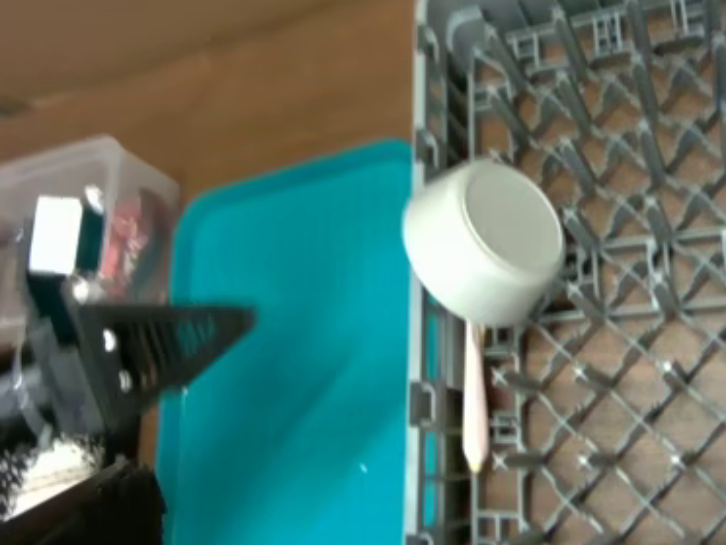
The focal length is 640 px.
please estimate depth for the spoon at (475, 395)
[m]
0.452 meters

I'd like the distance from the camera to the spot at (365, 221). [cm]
60.2 centimeters

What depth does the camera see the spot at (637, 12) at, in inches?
16.9 inches

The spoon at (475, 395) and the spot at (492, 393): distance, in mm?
37 millimeters

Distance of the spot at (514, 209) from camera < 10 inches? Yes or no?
no

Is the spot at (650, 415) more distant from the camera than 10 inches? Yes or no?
yes

